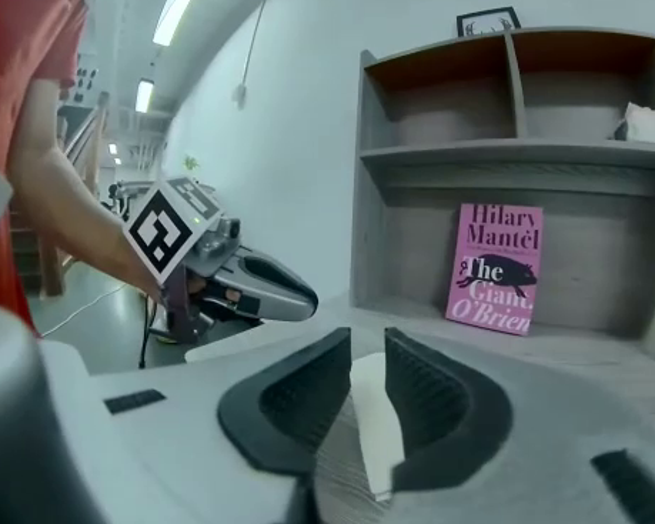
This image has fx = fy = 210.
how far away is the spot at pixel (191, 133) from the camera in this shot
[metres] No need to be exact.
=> About 1.93 metres.
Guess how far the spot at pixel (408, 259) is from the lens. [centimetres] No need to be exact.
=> About 51 centimetres.
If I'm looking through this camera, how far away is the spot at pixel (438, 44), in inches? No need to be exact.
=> About 9 inches.
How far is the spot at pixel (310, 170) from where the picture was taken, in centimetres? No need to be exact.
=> About 74 centimetres.
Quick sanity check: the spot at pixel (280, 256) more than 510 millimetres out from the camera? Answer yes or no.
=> Yes.
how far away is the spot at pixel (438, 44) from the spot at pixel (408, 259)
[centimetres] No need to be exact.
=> About 48 centimetres.
